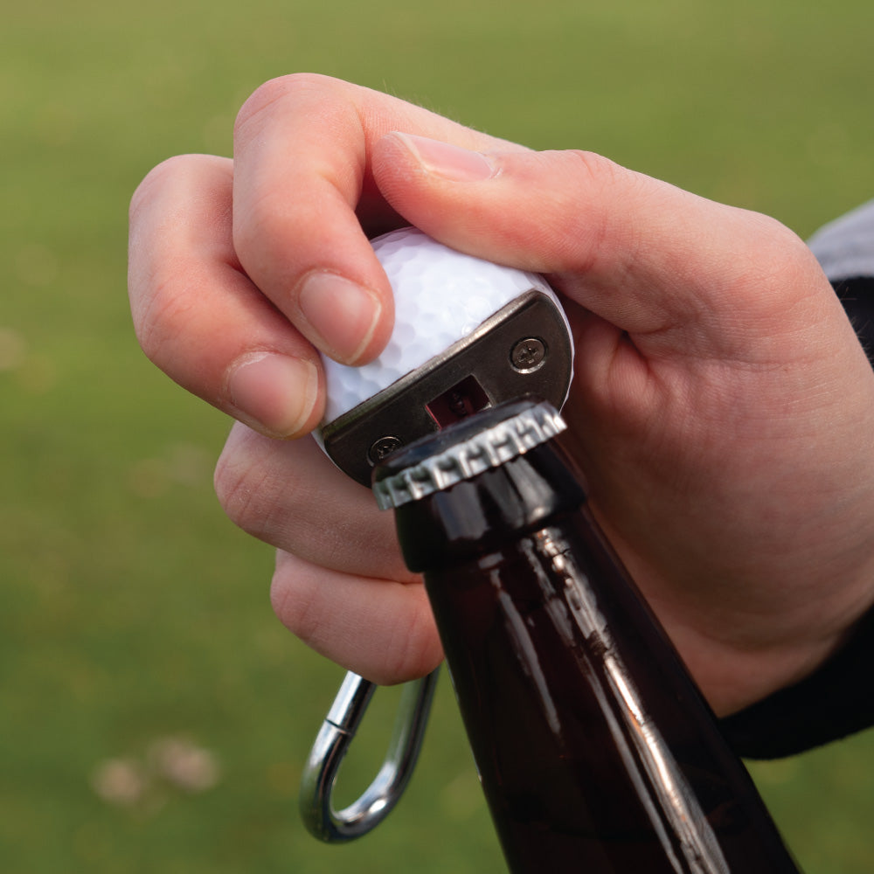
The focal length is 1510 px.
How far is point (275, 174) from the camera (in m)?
0.271
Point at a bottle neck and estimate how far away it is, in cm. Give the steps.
Position in the image: (488, 509)
Endpoints: (402, 546), (572, 469)
Span in the image = sqrt((572 - 402)^2 + (546 - 469)^2) = 187 px
Physical span: about 2.7 cm
Distance from the camera = focal length * physical span / span in the image = 1510 * 2.7 / 187 = 21.8 cm
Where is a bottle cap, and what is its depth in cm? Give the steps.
Position in the image: (464, 450)
Endpoints: (373, 490), (557, 412)
Span in the image = sqrt((557 - 373)^2 + (490 - 412)^2) = 200 px
Physical span: about 2.9 cm
Distance from the camera = focal length * physical span / span in the image = 1510 * 2.9 / 200 = 21.9 cm
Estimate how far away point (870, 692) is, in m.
0.372
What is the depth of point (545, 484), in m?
0.221
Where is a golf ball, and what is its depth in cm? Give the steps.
Position in the image: (425, 311)
Endpoints: (323, 423), (484, 260)
Span in the image = sqrt((484 - 323)^2 + (423 - 260)^2) = 229 px
Physical span: about 3.9 cm
Distance from the camera = focal length * physical span / span in the image = 1510 * 3.9 / 229 = 25.7 cm
